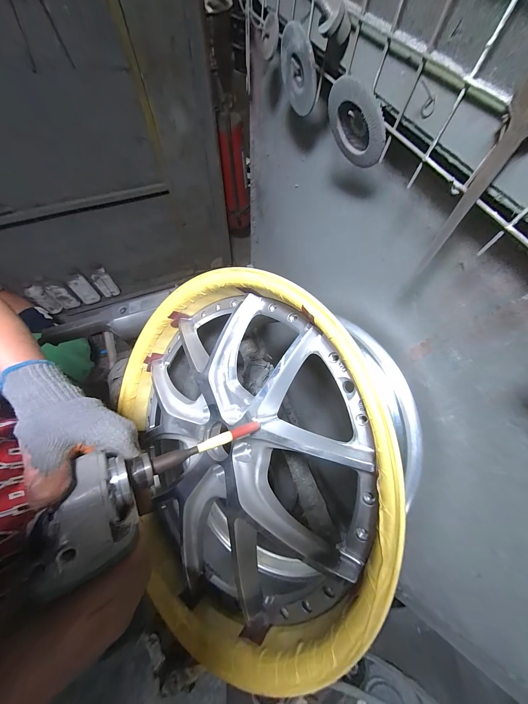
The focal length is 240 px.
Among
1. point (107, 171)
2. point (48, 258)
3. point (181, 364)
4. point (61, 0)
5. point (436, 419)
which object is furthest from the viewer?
point (48, 258)

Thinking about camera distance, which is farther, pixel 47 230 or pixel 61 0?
pixel 47 230

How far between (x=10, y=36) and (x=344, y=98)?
3.565 feet

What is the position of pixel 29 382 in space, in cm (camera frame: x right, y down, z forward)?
(-24.1, 3.1, 24.9)

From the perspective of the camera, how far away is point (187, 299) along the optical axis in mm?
422

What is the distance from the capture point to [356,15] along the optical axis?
0.274 meters

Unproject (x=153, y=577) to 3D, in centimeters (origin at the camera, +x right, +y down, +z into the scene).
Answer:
(-17.7, 36.2, 38.8)

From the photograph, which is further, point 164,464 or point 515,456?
point 515,456

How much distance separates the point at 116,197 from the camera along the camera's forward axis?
107.6 cm

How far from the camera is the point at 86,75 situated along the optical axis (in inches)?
31.11

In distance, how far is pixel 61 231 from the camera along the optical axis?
109.0 cm

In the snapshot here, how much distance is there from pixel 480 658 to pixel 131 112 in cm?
176.5

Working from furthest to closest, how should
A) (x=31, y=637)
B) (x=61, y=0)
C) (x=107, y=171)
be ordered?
(x=107, y=171), (x=61, y=0), (x=31, y=637)

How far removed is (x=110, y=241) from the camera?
121.7 cm

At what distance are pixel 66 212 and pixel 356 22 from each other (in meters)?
1.241

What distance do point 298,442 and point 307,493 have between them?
27.9 cm

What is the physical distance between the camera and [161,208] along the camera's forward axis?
46.72 inches

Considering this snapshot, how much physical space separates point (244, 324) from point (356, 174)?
287 millimetres

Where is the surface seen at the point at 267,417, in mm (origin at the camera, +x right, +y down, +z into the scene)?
(5, 86, 320)

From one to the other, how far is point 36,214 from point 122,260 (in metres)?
0.361

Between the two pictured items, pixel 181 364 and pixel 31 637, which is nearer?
pixel 31 637

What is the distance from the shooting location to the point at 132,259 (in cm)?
133.0

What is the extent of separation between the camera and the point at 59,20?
26.99 inches
